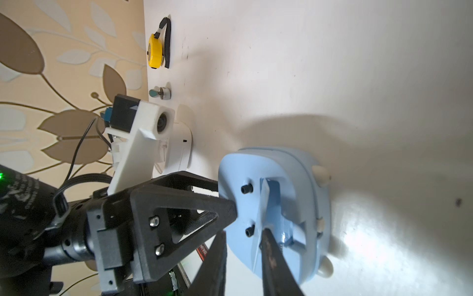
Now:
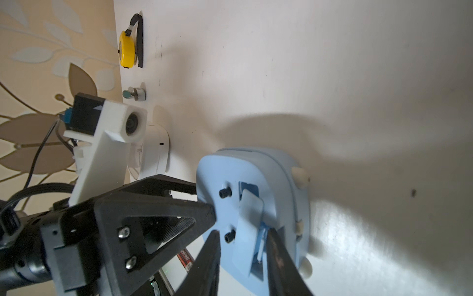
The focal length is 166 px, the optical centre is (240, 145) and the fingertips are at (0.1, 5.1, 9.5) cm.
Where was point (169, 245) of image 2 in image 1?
[193, 236]
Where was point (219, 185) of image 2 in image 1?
[241, 182]
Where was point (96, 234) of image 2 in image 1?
[131, 221]
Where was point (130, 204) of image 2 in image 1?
[160, 196]
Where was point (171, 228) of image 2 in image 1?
[192, 222]
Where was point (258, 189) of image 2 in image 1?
[280, 186]
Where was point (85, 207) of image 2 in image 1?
[122, 196]
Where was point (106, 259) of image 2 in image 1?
[138, 244]
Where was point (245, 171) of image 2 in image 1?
[267, 168]
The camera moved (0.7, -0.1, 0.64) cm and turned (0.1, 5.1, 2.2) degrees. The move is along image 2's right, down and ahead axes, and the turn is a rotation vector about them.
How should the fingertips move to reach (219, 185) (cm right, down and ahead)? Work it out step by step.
Same point in image 1: (241, 182)
Lens distortion: small
Corrected for the turn = (241, 182) rotated by (-0.1, -5.1, -2.2) degrees = (228, 183)
Disparity in x = 228 - 219 = 9 px, too small to triangulate
Estimated depth ≈ 12.3 cm
Right of the camera ≈ -1.5 cm
Down from the camera ≈ 2.8 cm
Offset = (right, down, depth) - fingertips = (-1.5, 2.8, 12.3) - (0.1, 5.1, 9.5) = (-1.6, -2.3, 2.8) cm
Between the fingers? no
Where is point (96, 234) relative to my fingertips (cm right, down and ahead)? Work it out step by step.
Same point in image 1: (131, 221)
Lens distortion: small
Corrected for the turn = (131, 221) rotated by (-0.1, -5.1, -2.2) degrees = (112, 231)
Disparity in x = 112 - 96 = 16 px
Pixels from centre = 112 - 240 = -128 px
Depth = (focal length * move right - pixels from centre * move ahead) / disparity = (166 * 0.7 - (-128) * 0.64) / 16 = (116.2 - (-81.92)) / 16 = 198.12 / 16 = 12.4 cm
Right of the camera ≈ -10.8 cm
Down from the camera ≈ 6.3 cm
Offset = (right, down, depth) - fingertips = (-10.8, 6.3, 12.4) - (0.1, 5.1, 9.5) = (-10.9, 1.2, 2.9) cm
Between the fingers? no
